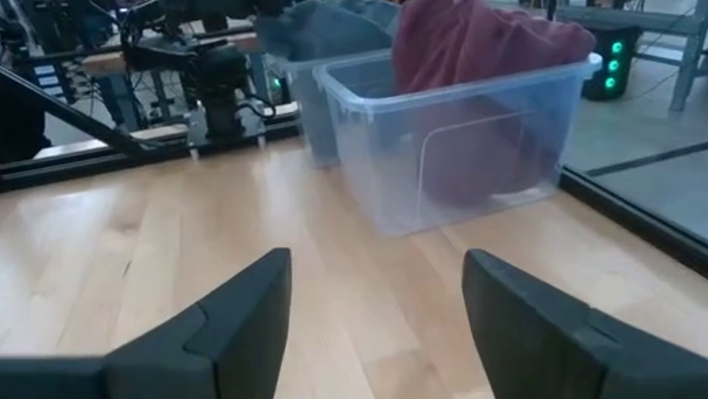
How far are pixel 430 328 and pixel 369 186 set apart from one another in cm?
15.6

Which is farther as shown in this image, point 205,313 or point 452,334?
point 452,334

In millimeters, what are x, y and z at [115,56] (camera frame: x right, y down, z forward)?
(-1107, -661, 2009)

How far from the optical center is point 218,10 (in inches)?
20.19

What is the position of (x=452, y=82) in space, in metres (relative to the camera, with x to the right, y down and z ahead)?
(0.090, -0.107, 0.410)

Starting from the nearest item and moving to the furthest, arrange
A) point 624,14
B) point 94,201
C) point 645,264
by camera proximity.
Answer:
point 645,264, point 94,201, point 624,14

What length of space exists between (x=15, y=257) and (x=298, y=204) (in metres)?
0.325

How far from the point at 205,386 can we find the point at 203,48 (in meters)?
0.679

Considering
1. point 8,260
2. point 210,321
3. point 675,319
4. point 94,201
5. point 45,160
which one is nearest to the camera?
point 210,321

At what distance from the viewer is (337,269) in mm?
417

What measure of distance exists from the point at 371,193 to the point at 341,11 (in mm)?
271

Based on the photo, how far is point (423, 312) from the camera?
360 millimetres

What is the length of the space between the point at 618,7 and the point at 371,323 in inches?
150.80

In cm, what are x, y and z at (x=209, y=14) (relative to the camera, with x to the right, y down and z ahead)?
(-17.4, -22.3, 52.7)

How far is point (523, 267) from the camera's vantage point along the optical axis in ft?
1.308

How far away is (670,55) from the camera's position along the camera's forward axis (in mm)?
2903

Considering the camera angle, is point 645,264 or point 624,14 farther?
point 624,14

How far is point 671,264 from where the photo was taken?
1.256ft

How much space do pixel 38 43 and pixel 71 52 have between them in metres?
0.242

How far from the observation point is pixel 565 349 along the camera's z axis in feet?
0.224

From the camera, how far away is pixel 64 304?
1.329ft

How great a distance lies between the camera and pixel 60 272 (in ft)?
1.479

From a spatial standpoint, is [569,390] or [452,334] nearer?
[569,390]
